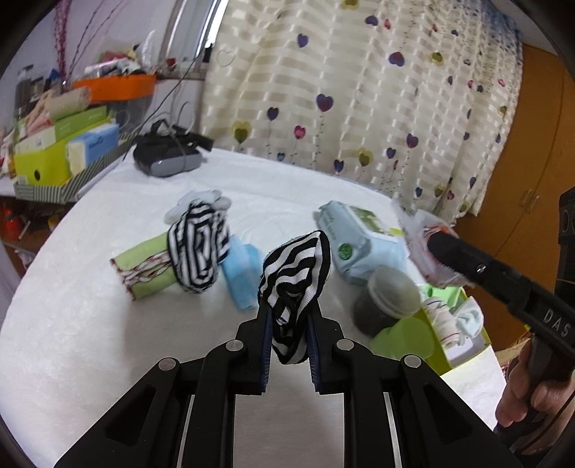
- Can you tell how far pixel column 344, row 169 is from the camera in inches? Round it.
- 30 inches
- Please give distance of pixel column 403, row 125 from pixel column 352, row 105. (Unit: inches) Round it.
- 9 inches
- Please tell me the depth of pixel column 216, row 247 as seen from the camera. (Unit: inches) Round it.
- 9 inches
- Looking at this photo, what's the depth of pixel column 215, row 262 in inches? Round it.
- 8 inches
- In this image, which is closer: pixel column 352, row 105 or pixel column 410, row 165?
- pixel column 352, row 105
